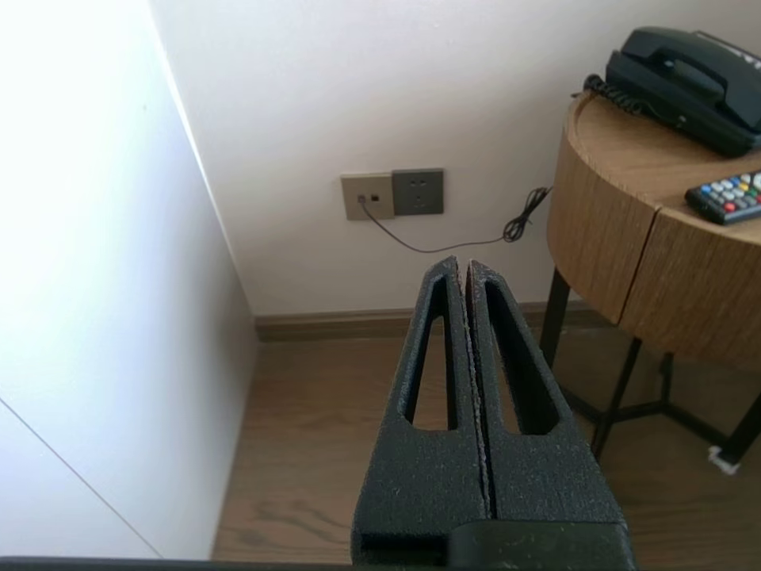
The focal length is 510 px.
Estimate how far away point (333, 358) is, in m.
1.173
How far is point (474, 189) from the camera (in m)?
0.950
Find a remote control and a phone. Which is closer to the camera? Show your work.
Remote control: pixel (756, 193), depth ~ 45.1 cm
Phone: pixel (739, 101), depth ~ 50.6 cm
Depths: 45.1 < 50.6
Closer: remote control
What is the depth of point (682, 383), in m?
1.149
